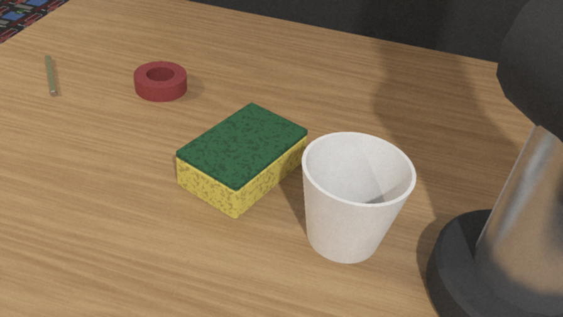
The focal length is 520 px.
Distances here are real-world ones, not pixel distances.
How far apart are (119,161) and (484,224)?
13.28 inches

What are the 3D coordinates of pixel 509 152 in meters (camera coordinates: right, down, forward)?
(0.252, -0.007, 0.573)

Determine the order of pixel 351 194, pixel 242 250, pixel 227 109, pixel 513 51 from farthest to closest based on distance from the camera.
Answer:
pixel 227 109 → pixel 351 194 → pixel 242 250 → pixel 513 51

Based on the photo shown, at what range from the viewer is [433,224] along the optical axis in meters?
0.48

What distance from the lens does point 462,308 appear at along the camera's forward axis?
37.0cm

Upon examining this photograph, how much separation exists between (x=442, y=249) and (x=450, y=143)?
0.663 ft

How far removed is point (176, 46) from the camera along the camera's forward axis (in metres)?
0.69

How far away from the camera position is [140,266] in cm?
41.1

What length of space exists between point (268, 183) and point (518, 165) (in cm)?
21.6

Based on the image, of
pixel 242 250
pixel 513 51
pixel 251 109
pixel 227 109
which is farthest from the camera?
pixel 227 109

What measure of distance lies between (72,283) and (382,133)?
35.1cm

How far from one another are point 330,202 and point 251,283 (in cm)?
9.3

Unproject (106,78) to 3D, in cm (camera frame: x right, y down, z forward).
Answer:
(-20.7, -9.5, 61.7)

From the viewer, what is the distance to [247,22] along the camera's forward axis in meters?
0.77

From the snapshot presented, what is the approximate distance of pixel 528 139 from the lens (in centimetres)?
34.3

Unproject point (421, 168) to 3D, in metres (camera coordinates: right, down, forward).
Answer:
(0.144, 0.011, 0.537)

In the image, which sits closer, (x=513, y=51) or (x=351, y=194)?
(x=513, y=51)

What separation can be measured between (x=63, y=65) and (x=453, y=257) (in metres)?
0.50

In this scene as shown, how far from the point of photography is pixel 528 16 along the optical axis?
0.997 feet

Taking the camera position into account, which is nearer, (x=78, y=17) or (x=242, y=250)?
(x=242, y=250)

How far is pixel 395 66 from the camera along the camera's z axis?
2.309 ft

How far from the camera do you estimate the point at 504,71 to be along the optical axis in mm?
327

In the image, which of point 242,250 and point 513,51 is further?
point 242,250
